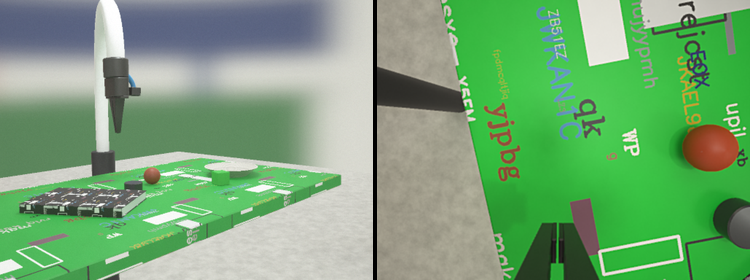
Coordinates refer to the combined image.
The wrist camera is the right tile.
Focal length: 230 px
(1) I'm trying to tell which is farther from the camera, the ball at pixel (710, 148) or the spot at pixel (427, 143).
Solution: spot at pixel (427, 143)
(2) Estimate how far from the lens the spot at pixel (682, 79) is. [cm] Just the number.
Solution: 21.9
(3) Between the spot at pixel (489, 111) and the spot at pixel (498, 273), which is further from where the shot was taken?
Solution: spot at pixel (498, 273)
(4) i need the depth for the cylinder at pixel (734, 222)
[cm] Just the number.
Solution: 20.8
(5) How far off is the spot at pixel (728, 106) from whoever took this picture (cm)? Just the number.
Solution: 22.2
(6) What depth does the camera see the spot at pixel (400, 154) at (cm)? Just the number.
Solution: 97.3
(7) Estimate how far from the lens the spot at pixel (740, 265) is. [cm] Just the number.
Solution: 23.6
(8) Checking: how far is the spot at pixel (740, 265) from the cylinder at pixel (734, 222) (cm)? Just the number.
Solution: 6.8
